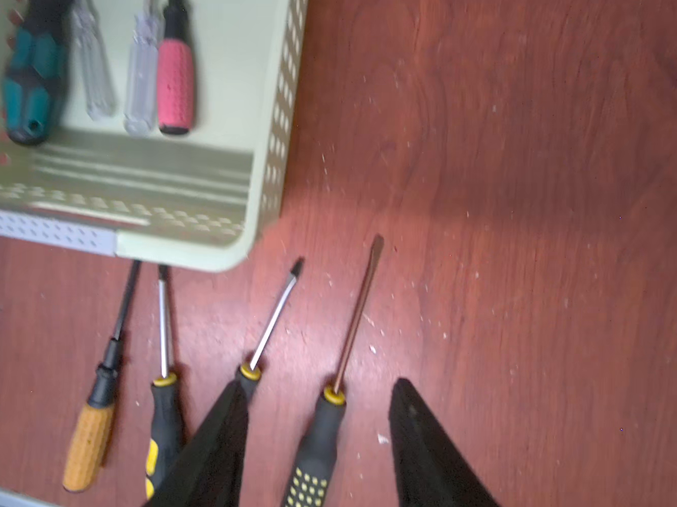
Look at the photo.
Sideways move to line up with the teal-handled screwdriver at (x=33, y=91), please. Report lengths in centimeters. Just the number. Positive means right.
Answer:
-19.3
Sideways move to line up with the pink-handled screwdriver at (x=176, y=65), please. Report lengths in centimeters. Just the number. Count right as positive.
Answer:
-9.7
Sideways move to line up with the black-and-yellow screwdriver handle at (x=166, y=422), please. Report lengths in centimeters. Just the number. Count right as positive.
Answer:
-10.7
Need depth of the black-and-yellow screwdriver handle at (x=166, y=422) from the camera. Report lengths in centimeters. Just the number.
Answer:
22.8
